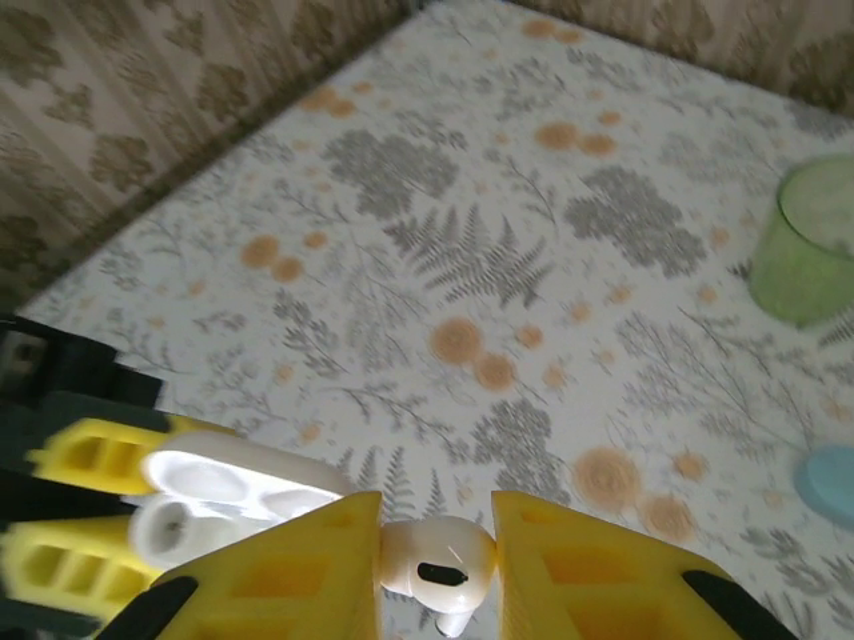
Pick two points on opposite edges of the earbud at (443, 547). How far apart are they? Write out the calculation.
True size ≈ 1.5 cm
Edge pixels: (411, 595), (463, 519)
Size in the image = √((463 - 411)² + (595 - 519)²) = 92 px
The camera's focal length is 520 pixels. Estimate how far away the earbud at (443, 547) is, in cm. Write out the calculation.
Distance from the camera = focal length · true size / size in the image = 520 · 1.5 / 92 = 8.5 cm
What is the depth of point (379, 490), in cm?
36.2
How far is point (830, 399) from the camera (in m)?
0.34
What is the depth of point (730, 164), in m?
0.45
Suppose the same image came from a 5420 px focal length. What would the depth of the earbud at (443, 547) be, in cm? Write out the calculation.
Distance from the camera = focal length · true size / size in the image = 5420 · 1.5 / 92 = 88.4 cm
